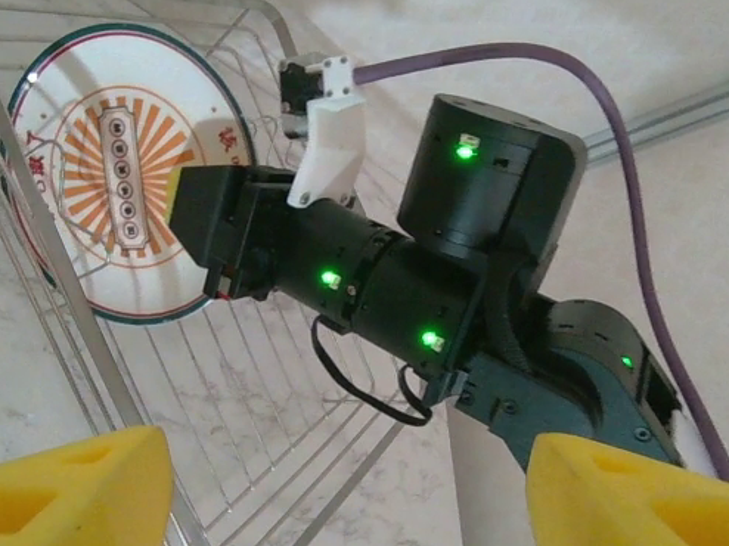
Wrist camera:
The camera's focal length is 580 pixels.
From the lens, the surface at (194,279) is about 35.9 cm away.
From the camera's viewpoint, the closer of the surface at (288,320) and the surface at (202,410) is the surface at (202,410).
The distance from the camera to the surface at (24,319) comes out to 38.1 cm.
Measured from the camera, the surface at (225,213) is 29.7 cm away.
